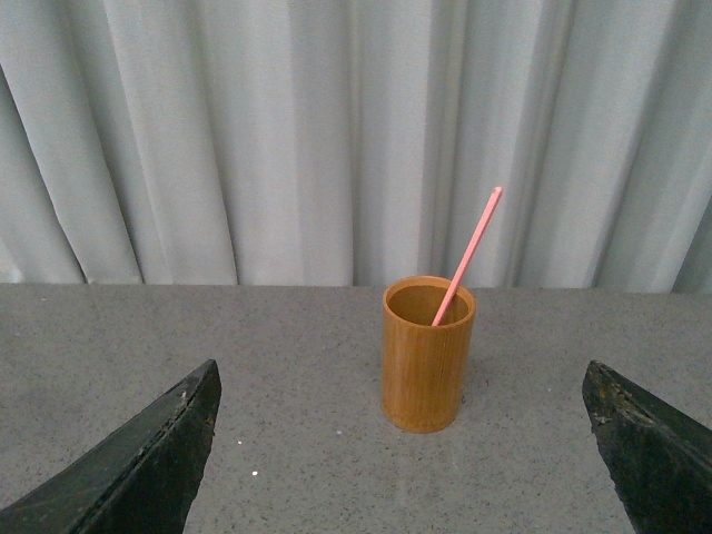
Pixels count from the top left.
Compute the distance between the fingertips and the slim pink chopstick @ (467, 256). Use m. Reply in plain English.
Distance from the fingertips to the slim pink chopstick @ (467, 256): 0.324 meters.
